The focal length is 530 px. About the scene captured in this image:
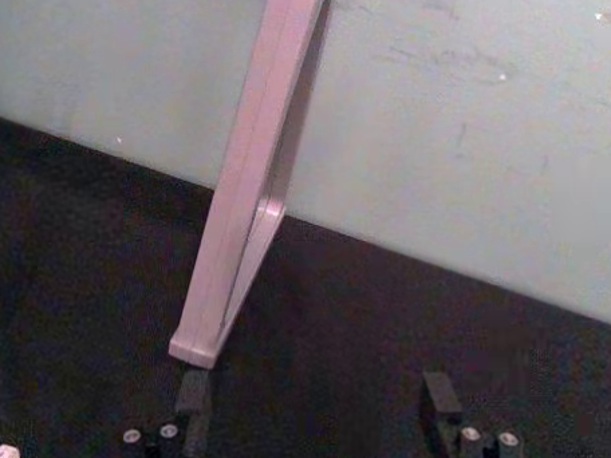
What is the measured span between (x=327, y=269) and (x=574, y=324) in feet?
0.66

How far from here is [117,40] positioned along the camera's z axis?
38.8 centimetres

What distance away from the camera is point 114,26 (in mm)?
382

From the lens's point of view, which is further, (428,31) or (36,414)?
(428,31)

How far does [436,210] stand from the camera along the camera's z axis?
1.360 feet

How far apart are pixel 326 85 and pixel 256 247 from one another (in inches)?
4.96

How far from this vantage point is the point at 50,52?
0.40 metres

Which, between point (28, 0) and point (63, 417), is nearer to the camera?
point (63, 417)

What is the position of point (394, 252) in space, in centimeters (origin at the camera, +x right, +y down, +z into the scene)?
(7.2, 1.9, 43.1)

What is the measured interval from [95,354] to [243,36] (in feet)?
0.77

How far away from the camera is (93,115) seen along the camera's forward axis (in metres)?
0.42

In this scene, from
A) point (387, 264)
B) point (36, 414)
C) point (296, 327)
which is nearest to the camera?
point (36, 414)

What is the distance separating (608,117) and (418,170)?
13.1 cm

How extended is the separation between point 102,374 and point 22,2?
0.29m

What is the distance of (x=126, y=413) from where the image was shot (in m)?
0.25

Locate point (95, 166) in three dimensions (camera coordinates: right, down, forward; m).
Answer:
(-0.166, -0.049, 0.413)

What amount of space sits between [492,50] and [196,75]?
21.0cm

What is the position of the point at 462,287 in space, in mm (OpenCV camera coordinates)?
(123, 45, 416)

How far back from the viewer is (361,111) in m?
0.38

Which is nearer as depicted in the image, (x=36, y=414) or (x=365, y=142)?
(x=36, y=414)

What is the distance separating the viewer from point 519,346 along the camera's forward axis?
379 millimetres

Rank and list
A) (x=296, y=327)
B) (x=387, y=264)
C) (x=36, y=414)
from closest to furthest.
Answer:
(x=36, y=414) < (x=296, y=327) < (x=387, y=264)

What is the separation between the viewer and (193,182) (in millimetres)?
431
